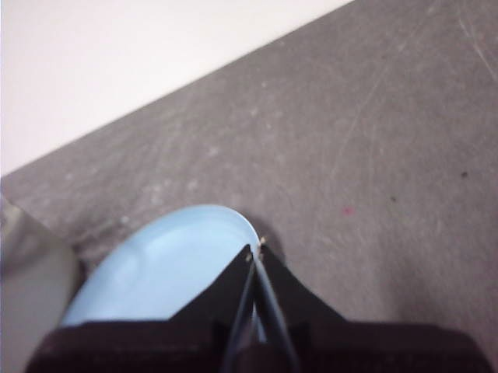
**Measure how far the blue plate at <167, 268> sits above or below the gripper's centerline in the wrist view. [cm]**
down 12.7

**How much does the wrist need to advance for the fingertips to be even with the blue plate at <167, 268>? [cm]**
17.5

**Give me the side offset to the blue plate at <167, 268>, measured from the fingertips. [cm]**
left 8.5

